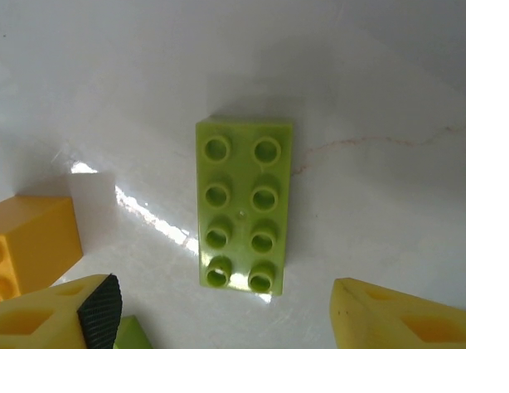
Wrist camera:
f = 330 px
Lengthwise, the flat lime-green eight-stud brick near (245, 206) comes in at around 64 mm.
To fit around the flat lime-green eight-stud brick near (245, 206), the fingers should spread 32 mm.
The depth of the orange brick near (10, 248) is 116 mm.
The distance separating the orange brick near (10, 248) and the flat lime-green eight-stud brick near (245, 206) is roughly 86 mm.
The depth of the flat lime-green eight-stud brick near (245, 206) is 114 mm.
